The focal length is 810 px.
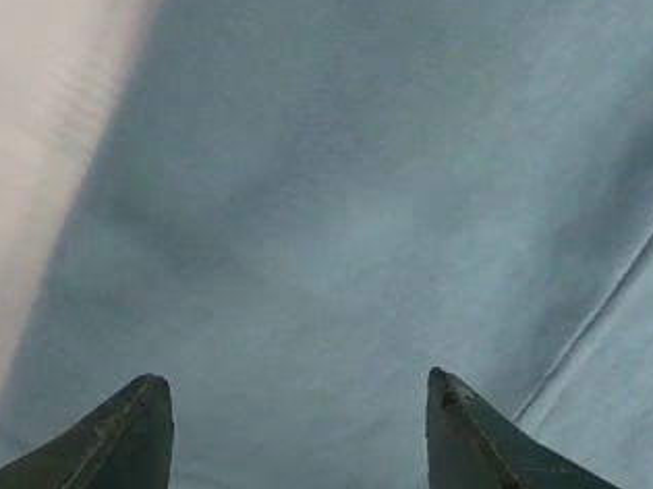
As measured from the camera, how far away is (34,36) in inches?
6.19

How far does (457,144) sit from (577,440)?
92 millimetres

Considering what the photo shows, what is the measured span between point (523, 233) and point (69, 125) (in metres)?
0.100

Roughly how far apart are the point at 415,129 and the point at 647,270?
0.213ft

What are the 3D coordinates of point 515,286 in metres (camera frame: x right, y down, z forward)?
(0.043, 0.010, 0.188)

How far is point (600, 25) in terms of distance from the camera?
16.1cm

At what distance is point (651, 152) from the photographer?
17.4cm

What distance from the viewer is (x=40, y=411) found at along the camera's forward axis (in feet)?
0.660

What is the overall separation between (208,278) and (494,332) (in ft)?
0.226

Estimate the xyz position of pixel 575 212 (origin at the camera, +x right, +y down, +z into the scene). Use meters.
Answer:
(0.054, -0.007, 0.180)

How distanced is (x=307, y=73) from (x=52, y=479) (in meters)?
0.099

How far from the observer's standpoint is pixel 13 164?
0.170m

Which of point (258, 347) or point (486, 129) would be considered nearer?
point (486, 129)

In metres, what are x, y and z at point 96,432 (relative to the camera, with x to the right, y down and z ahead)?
(-0.032, 0.026, 0.108)

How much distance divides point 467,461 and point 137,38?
10.2 centimetres

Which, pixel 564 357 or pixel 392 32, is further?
pixel 564 357

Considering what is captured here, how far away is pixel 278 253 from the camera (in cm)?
18.2

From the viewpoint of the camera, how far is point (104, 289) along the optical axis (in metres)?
0.185

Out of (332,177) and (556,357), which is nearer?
(332,177)

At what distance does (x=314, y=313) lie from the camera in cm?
19.1

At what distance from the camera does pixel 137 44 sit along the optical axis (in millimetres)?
159

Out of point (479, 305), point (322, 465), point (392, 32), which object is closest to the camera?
point (392, 32)

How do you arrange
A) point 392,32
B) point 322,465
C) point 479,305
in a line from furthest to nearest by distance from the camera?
1. point 322,465
2. point 479,305
3. point 392,32
